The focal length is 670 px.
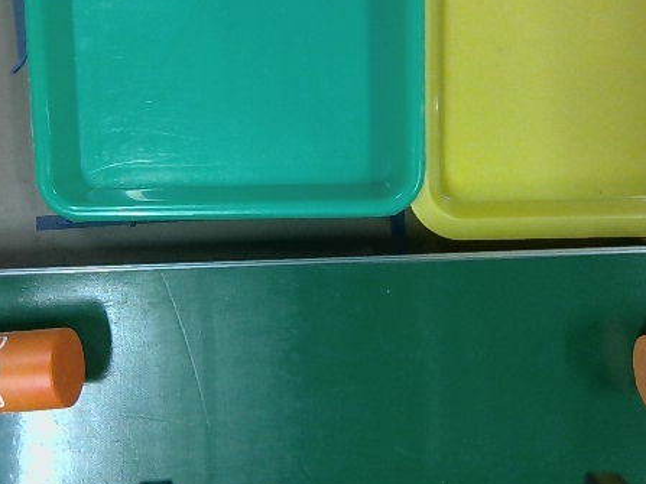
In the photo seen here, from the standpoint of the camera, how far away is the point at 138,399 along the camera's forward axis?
40.8cm

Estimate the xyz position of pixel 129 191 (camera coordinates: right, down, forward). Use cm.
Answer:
(-13.2, -3.5, 46.0)

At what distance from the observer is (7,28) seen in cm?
45.4

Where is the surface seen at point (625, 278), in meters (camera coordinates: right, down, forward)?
(0.179, 0.021, 0.397)

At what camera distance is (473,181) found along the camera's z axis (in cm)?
45.7

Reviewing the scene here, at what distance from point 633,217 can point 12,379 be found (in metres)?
0.391

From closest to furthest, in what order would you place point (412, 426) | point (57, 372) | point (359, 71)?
point (57, 372)
point (412, 426)
point (359, 71)

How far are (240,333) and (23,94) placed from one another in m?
0.225

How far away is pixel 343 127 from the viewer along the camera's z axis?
45.3 cm

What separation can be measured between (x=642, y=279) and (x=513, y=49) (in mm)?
170

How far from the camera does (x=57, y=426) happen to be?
0.411 meters

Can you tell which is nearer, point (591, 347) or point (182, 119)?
point (591, 347)

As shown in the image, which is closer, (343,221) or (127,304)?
(127,304)

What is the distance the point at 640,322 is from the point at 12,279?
376mm

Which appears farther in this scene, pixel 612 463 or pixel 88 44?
pixel 88 44

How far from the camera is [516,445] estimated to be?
1.330ft

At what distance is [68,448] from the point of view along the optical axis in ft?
1.352

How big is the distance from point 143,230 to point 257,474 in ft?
0.596

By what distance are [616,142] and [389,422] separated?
0.793ft

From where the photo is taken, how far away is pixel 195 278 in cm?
39.9

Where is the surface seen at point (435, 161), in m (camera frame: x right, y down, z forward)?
(0.075, -0.054, 0.446)

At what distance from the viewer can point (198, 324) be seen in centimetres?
40.2

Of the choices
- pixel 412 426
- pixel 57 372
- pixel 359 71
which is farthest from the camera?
pixel 359 71
